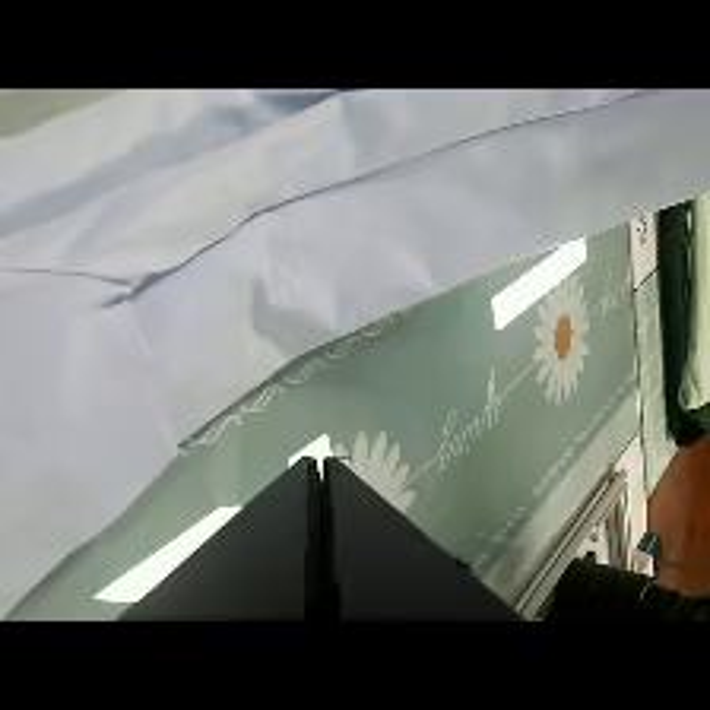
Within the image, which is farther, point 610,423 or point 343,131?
point 610,423

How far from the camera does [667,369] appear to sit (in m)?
0.912

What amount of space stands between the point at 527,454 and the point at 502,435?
51mm

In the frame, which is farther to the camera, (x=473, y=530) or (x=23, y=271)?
(x=473, y=530)

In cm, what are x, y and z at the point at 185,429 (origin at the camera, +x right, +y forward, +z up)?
(-6.8, 35.6, -2.9)

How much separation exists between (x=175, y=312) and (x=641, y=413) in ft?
2.167

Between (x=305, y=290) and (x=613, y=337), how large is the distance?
46.9 centimetres

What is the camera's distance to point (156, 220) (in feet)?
1.082

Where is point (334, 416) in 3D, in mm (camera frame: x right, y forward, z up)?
(2, 438, -28)

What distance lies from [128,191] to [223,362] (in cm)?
9.4

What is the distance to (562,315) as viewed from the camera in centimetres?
66.9

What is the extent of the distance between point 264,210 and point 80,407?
135 millimetres

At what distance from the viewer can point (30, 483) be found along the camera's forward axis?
0.298m

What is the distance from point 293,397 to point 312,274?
0.067 m

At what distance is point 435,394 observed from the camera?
519 mm

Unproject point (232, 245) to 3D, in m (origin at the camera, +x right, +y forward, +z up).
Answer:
(-0.047, 0.365, 0.058)

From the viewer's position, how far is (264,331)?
15.25 inches

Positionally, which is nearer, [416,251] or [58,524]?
[58,524]

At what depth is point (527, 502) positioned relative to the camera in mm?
644

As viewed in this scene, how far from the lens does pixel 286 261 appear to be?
39.5 cm

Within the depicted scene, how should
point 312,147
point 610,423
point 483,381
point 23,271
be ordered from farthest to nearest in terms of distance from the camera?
point 610,423
point 483,381
point 312,147
point 23,271

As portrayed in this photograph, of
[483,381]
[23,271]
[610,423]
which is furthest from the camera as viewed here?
[610,423]

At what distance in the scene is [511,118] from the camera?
0.563m
